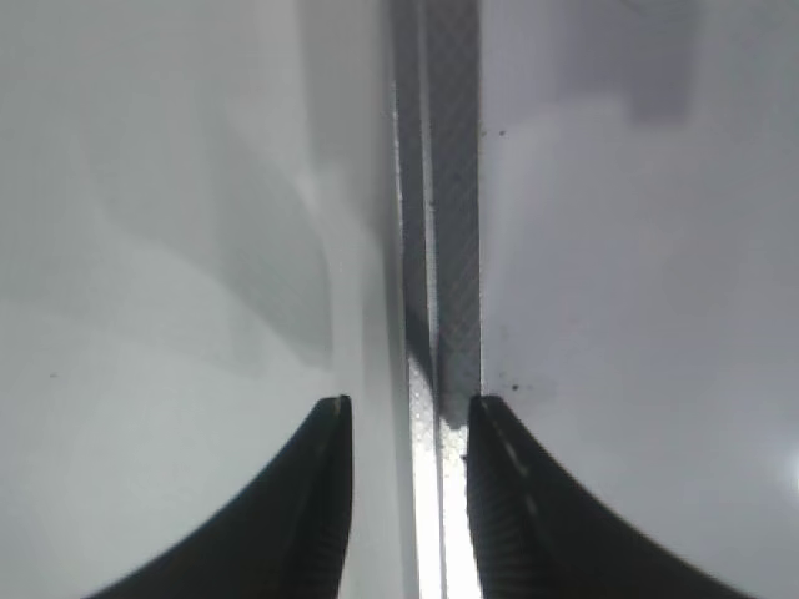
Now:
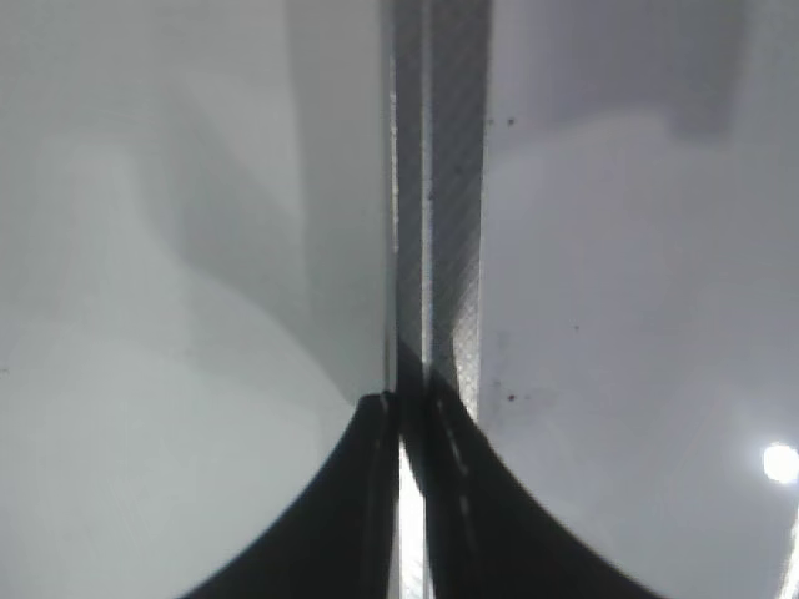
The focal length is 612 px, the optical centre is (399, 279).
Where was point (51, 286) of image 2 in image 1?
[98, 299]
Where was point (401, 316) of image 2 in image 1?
[410, 319]
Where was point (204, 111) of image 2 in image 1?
[233, 140]
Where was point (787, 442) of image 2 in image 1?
[777, 434]
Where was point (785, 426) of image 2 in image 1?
[775, 418]
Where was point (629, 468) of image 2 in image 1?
[629, 462]
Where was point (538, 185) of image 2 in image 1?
[530, 197]
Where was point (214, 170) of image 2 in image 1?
[241, 191]
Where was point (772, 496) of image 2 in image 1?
[767, 488]
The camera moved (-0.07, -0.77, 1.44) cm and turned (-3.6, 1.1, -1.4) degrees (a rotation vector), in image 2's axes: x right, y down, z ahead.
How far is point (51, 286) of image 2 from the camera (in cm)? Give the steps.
Same point in image 1: (98, 299)
Lens distortion: small
With the camera's turn undone = (98, 299) rotated by (3.6, -1.1, 1.4) degrees = (83, 253)
Parallax in y = 253 - 286 = -33 px
Pixels from centre = 253 - 279 = -26 px
Depth = (focal length * move down - pixels from centre * move ahead) / parallax = (612 * (-0.77) - (-26) * 1.44) / (-33) = (-471.24 - (-37.44)) / (-33) = -433.8 / (-33) = 13.1 cm
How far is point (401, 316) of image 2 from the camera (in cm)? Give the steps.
Same point in image 1: (410, 319)
Lens distortion: small
With the camera's turn undone = (410, 319) rotated by (3.6, -1.1, 1.4) degrees = (398, 281)
Parallax in y = 281 - 316 = -35 px
Pixels from centre = 281 - 279 = 2 px
Depth = (focal length * move down - pixels from centre * move ahead) / parallax = (612 * (-0.77) - 2 * 1.44) / (-35) = (-471.24 - 2.88) / (-35) = -474.12 / (-35) = 13.5 cm
